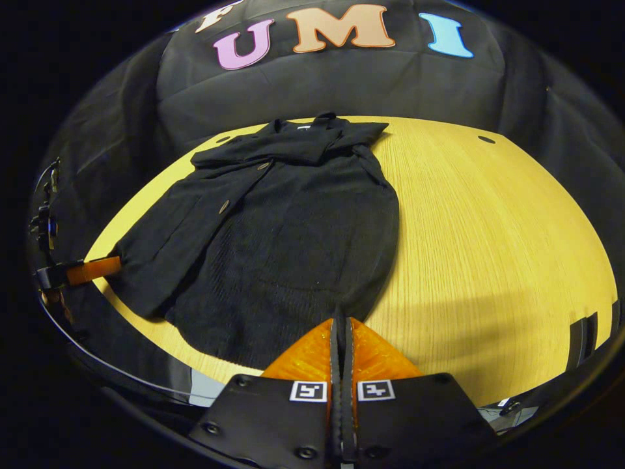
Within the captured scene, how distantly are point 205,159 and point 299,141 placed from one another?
7.76 inches

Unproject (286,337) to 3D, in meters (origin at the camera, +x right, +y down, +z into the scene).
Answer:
(-0.022, 0.089, 0.149)

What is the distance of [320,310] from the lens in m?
0.16

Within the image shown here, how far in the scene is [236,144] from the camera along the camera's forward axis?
1.275 ft

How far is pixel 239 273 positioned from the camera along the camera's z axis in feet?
0.66

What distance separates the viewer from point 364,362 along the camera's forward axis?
8.6 centimetres

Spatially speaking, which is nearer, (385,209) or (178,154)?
(385,209)

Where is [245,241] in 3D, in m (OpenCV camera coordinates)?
(-0.074, 0.007, 0.231)

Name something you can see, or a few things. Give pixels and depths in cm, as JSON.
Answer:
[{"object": "garment", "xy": [288, 241], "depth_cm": 22.1}, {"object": "table", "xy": [497, 241], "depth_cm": 18.1}]

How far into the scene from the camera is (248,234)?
23.8 cm

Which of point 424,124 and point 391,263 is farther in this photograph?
point 424,124

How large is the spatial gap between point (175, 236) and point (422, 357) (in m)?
0.33

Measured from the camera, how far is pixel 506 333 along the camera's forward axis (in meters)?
0.11

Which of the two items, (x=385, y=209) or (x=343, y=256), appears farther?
(x=385, y=209)

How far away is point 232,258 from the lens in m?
0.21

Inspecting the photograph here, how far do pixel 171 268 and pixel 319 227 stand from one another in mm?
188

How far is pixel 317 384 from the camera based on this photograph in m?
0.07

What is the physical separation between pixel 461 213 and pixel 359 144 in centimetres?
21.5
